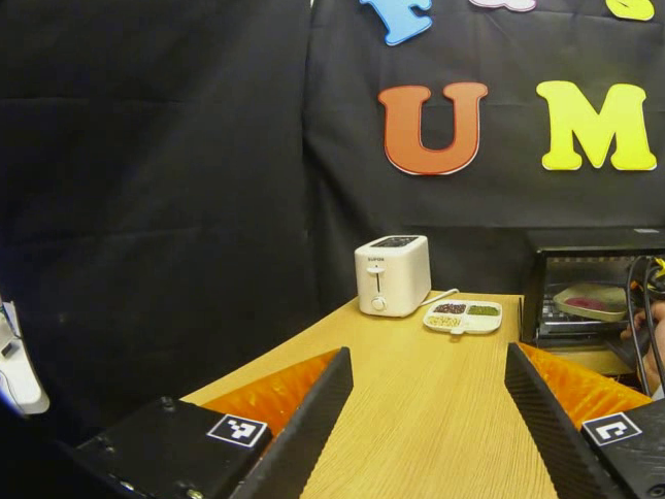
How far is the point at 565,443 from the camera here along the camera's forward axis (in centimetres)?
6.1

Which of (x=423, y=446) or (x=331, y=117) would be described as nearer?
(x=423, y=446)

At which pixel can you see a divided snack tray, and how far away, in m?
(463, 317), 0.576 m

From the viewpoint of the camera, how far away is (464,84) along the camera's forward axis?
73.0 centimetres

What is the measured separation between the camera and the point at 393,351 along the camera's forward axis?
512mm

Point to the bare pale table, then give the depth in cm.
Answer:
(416, 390), 39.3 cm

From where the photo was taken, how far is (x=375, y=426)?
13.03 inches

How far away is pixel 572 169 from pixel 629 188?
17.0cm

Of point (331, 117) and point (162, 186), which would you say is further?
point (331, 117)

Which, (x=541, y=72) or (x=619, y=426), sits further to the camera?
(x=541, y=72)

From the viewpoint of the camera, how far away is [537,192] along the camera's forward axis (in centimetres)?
69.4

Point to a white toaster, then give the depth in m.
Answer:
(393, 274), 0.616 m

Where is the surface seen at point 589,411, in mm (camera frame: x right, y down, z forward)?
(73, 64, 69)

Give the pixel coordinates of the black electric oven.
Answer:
(601,287)

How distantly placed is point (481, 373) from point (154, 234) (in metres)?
0.731

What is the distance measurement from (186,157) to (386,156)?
536 millimetres

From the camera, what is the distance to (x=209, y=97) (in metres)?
0.719

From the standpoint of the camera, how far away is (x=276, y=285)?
3.045 ft

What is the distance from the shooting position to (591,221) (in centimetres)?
63.2

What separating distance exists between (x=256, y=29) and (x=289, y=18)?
13.8 centimetres

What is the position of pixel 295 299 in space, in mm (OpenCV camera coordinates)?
(-116, 168, 975)
